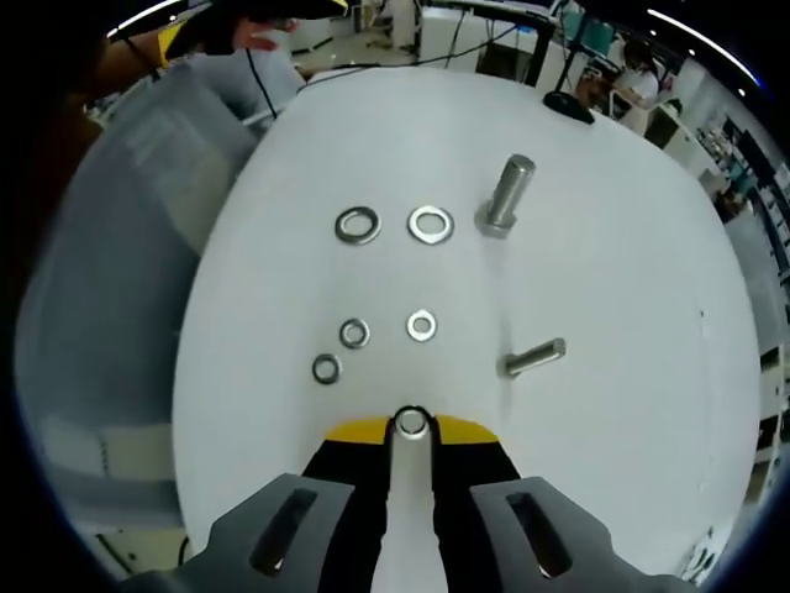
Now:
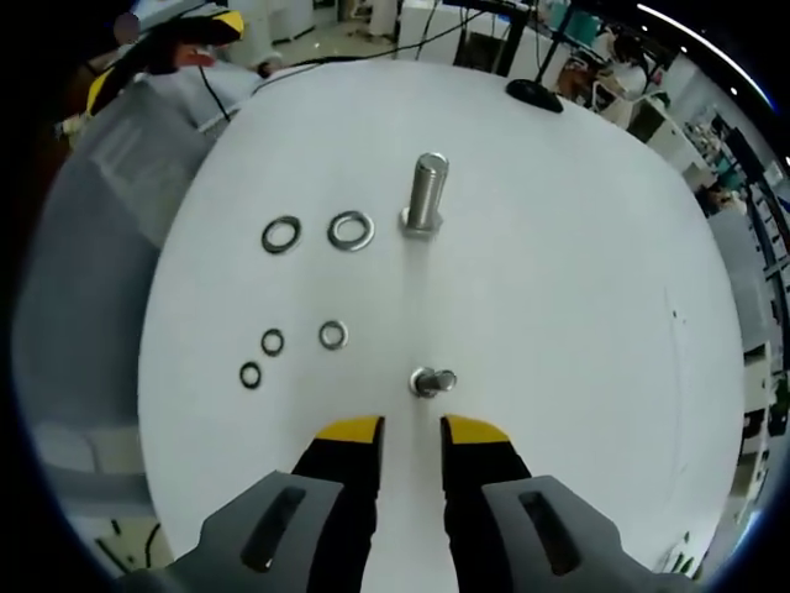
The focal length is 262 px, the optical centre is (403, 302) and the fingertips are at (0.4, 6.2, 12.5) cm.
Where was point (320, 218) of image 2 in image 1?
[397, 210]
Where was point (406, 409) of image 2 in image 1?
[490, 401]
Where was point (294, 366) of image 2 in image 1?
[379, 357]
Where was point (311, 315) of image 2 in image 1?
[395, 306]
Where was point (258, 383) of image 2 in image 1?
[337, 376]
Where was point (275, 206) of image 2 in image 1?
[347, 196]
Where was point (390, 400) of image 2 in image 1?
[479, 392]
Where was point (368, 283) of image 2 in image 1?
[452, 275]
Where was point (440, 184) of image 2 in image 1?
[525, 183]
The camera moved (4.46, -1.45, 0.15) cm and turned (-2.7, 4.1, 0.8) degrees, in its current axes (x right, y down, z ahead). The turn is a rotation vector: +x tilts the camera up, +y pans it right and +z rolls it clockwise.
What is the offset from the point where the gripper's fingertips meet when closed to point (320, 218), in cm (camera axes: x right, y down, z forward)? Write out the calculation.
Match in image 1: (397, 210)
Lens distortion: too large to triangulate
Depth ≈ 19.0 cm
Right of the camera ≈ -6.5 cm
Down from the camera ≈ -6.6 cm
Offset = (right, down, depth) - fingertips = (-6.5, -6.6, 19.0) - (0.4, 6.2, 12.5) = (-6.9, -12.8, 6.5) cm
Between the fingers? no
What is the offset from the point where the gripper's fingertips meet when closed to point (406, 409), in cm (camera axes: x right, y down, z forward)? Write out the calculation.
Match in image 1: (490, 401)
Lens distortion: too large to triangulate
Depth ≈ 15.2 cm
Right of the camera ≈ 0.2 cm
Down from the camera ≈ 6.6 cm
Offset = (right, down, depth) - fingertips = (0.2, 6.6, 15.2) - (0.4, 6.2, 12.5) = (-0.2, 0.4, 2.7) cm
Between the fingers? no
